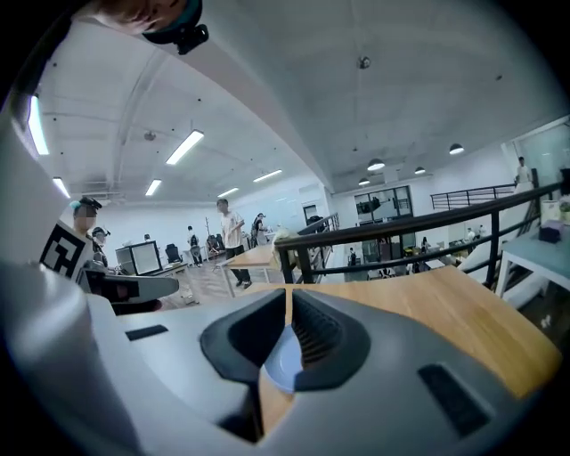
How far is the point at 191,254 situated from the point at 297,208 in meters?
4.712

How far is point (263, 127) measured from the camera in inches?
120.52

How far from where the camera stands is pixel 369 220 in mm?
5848

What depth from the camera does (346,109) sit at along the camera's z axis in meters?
2.430

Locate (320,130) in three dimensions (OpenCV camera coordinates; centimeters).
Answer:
(82.9, -258.4, 318.7)

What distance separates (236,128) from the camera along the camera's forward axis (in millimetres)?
2831

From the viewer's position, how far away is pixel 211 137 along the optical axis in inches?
111.31

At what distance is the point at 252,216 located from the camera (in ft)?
19.361

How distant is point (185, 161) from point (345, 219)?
22.499ft

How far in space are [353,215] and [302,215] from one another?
105.66 inches

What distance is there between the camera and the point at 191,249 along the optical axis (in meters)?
4.626

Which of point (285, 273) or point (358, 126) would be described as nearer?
point (285, 273)

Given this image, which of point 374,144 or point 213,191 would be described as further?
point 213,191

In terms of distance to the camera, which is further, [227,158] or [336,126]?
[227,158]

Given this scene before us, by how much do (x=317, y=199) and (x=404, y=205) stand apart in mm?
4399

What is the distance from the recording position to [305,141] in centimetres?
182.0

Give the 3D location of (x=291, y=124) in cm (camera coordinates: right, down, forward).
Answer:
(1.9, -110.9, 127.7)

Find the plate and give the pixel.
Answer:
(280, 360)
